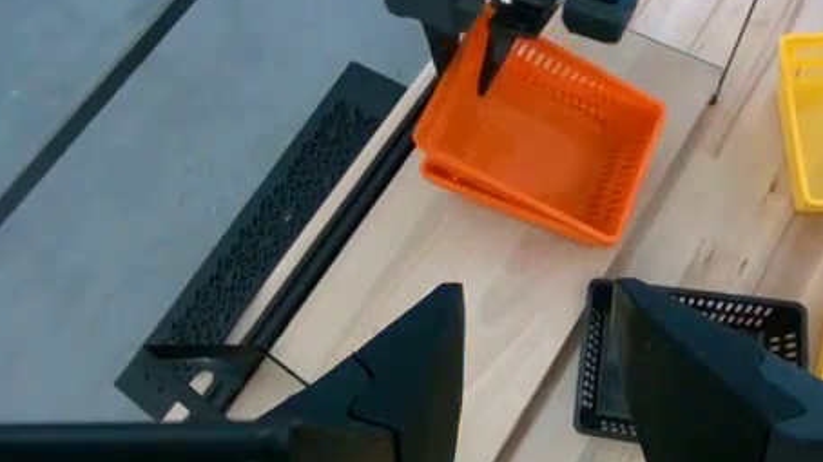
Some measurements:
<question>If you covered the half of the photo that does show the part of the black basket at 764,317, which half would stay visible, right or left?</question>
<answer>left</answer>
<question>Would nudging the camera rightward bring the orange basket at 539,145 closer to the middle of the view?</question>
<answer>yes</answer>
